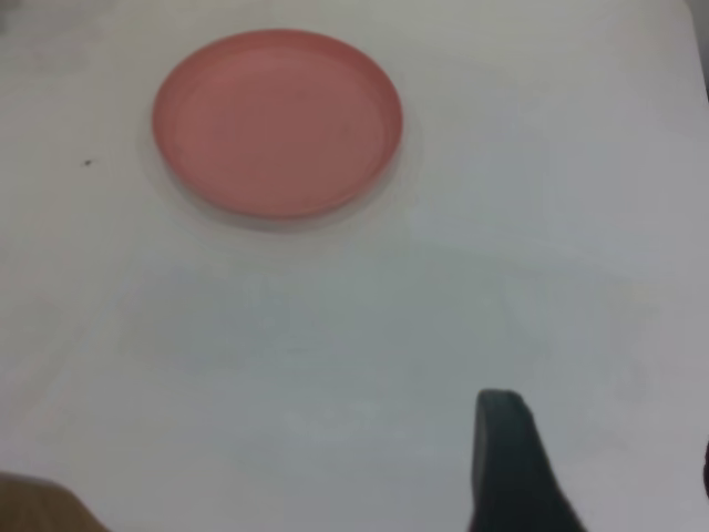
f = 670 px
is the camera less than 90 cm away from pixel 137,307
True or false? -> true
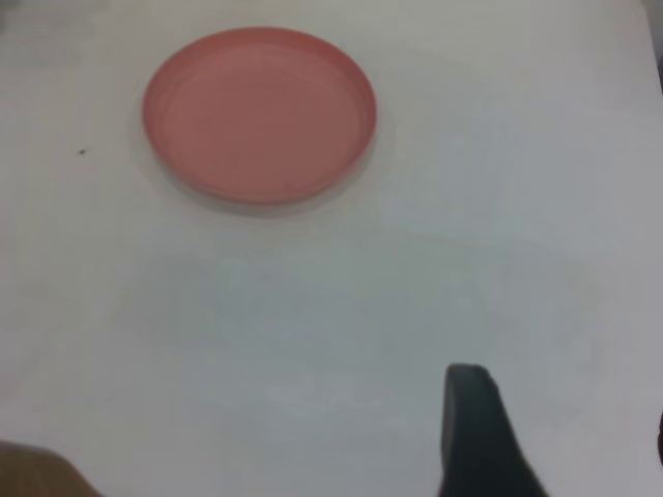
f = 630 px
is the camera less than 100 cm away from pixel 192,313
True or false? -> true
